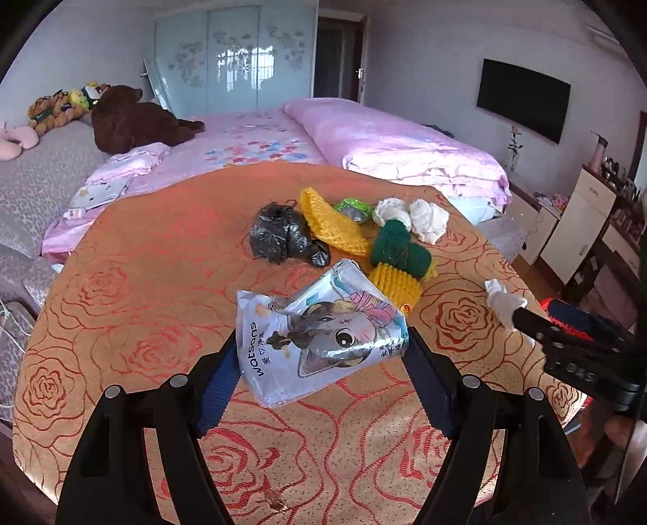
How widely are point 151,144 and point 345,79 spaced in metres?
3.252

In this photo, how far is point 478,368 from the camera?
165 mm

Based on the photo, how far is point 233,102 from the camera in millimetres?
2701

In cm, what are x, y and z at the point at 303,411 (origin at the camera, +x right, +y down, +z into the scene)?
(-1.3, 9.0, 13.9)

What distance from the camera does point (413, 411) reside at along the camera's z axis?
141 mm

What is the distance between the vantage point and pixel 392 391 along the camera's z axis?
0.153m

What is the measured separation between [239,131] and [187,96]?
2329mm

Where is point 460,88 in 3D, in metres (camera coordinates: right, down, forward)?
(1.372, -1.813, 1.720)

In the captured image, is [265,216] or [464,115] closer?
[265,216]

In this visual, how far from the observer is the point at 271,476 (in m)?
0.105

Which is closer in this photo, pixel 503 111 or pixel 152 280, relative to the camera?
pixel 152 280

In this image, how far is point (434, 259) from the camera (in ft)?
0.860

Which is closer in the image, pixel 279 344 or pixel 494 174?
pixel 279 344

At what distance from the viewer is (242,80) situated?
99.55 inches

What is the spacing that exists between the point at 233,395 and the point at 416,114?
3345 mm

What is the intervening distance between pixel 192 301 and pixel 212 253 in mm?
64

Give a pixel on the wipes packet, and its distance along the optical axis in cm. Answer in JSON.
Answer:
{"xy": [320, 331], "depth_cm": 9.5}

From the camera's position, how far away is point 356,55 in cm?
269.3
